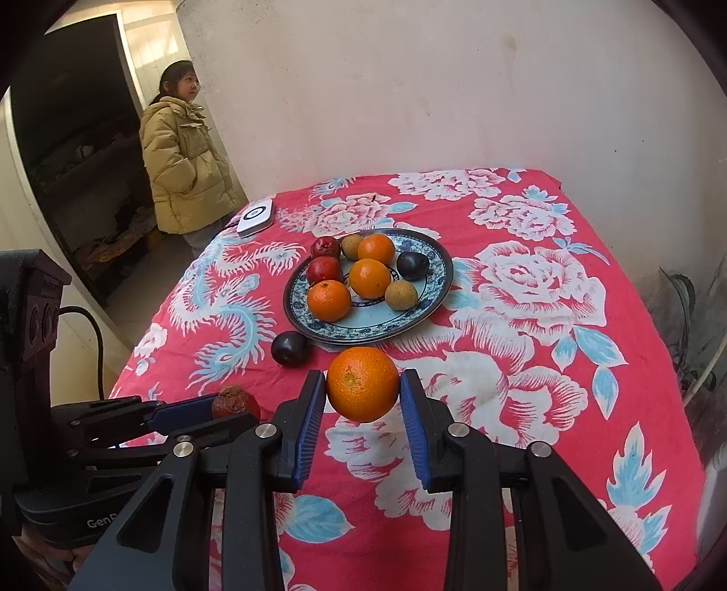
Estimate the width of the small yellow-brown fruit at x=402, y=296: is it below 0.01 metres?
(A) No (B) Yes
(A)
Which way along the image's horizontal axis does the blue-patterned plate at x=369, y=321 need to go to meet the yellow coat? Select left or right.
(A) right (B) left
(B)
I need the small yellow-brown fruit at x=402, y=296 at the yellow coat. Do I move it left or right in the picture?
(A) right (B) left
(B)
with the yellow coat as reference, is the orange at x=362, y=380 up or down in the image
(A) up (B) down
(B)
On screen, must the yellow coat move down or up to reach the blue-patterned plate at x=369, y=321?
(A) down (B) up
(A)
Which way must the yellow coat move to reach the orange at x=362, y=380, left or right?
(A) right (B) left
(A)
